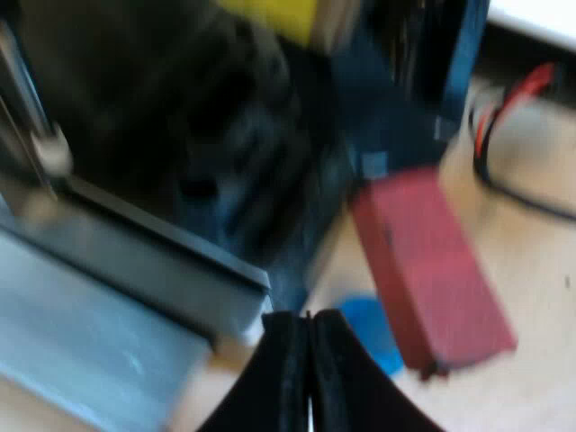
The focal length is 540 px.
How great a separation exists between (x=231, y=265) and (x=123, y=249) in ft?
0.159

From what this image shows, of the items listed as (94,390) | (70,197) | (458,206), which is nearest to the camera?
(94,390)

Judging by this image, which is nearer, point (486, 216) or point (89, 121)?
point (89, 121)

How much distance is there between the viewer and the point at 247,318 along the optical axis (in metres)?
0.243

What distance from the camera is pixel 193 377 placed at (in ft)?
0.758

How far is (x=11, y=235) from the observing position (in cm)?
24.0

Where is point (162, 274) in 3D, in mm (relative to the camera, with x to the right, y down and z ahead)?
(-59, 20, 244)

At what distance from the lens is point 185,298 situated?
243 mm

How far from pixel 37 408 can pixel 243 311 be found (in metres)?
0.109

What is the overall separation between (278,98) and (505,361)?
0.198 m

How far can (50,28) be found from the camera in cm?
20.3

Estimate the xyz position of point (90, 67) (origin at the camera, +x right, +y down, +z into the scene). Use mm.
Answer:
(-89, -71, 240)

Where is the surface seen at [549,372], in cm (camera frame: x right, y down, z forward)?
(14.8, 8.3, 32.0)

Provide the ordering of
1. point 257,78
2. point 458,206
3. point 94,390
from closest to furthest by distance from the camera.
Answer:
1. point 94,390
2. point 257,78
3. point 458,206

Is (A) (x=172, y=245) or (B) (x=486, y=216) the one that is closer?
(A) (x=172, y=245)

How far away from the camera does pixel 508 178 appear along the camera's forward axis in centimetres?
37.9

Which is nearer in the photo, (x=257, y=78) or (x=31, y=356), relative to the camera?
(x=31, y=356)

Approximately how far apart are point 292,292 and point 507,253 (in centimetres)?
16.9

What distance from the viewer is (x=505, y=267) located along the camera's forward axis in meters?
0.346

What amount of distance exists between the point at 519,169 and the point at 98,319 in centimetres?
29.7

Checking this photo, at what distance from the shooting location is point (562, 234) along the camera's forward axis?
1.205 ft

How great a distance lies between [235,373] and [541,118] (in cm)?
29.6

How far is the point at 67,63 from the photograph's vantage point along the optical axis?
0.222 m
